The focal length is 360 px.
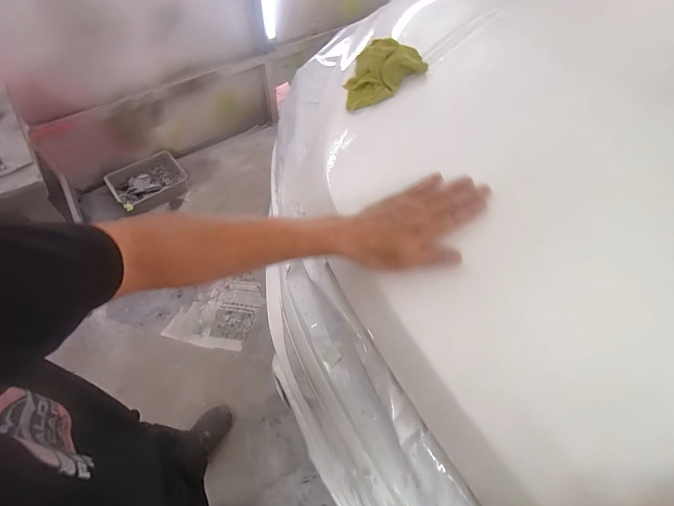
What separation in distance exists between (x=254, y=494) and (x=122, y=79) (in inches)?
72.84

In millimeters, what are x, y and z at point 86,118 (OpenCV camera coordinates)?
(-1178, -632, 1674)

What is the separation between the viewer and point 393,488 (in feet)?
1.521

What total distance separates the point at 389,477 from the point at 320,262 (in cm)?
30.0

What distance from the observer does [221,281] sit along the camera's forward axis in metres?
1.693

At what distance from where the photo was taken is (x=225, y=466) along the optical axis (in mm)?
1360

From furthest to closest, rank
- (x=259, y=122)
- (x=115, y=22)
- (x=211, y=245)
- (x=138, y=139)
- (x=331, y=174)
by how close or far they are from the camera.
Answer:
(x=259, y=122) > (x=138, y=139) > (x=115, y=22) > (x=331, y=174) > (x=211, y=245)

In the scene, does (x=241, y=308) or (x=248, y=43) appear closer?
(x=241, y=308)

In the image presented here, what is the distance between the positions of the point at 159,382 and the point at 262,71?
5.747 feet

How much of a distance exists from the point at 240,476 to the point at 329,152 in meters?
1.284

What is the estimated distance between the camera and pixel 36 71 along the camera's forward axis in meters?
1.458

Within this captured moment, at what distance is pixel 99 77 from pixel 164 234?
5.512 feet

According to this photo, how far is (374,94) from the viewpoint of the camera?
0.564m

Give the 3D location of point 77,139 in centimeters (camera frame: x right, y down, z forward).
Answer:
(-125.4, -55.0, 172.1)

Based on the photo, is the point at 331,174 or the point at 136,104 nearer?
the point at 331,174

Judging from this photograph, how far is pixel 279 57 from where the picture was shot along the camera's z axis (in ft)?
6.825

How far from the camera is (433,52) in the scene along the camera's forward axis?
61.8 centimetres

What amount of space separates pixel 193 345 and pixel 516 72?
4.940 feet

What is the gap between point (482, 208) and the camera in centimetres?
43.2

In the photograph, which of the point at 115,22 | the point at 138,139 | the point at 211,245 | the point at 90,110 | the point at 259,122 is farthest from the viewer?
the point at 259,122

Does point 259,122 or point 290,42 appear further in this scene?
point 259,122

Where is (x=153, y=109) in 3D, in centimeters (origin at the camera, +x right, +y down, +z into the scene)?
(-91.3, -71.3, 177.0)

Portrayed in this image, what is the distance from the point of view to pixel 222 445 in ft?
4.563
